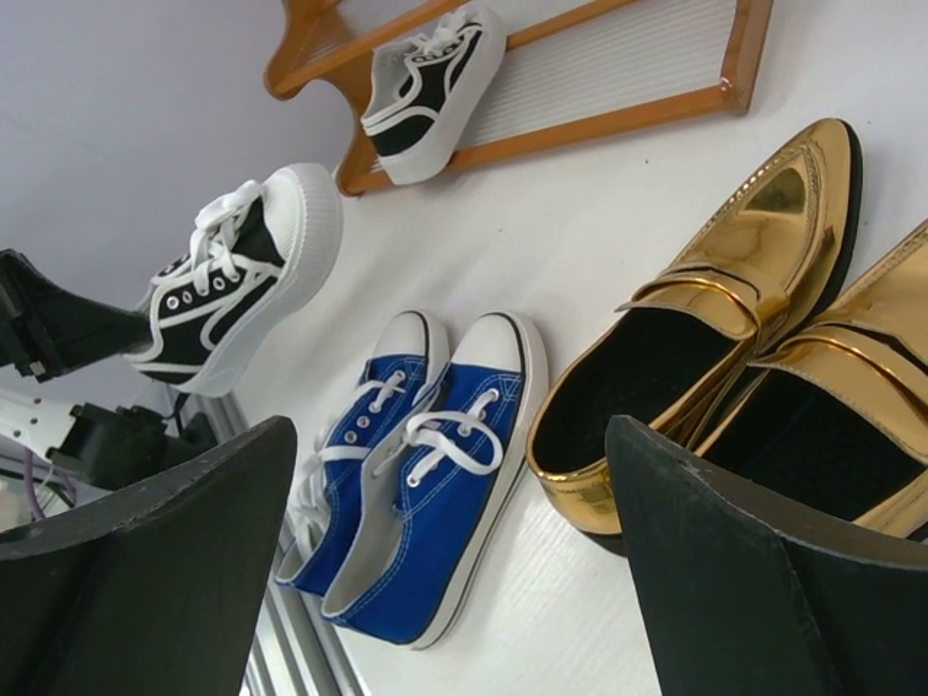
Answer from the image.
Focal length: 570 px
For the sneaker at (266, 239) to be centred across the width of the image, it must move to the right.
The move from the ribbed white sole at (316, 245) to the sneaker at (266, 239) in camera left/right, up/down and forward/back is 3.6 cm left, 0.4 cm up and 0.1 cm back.
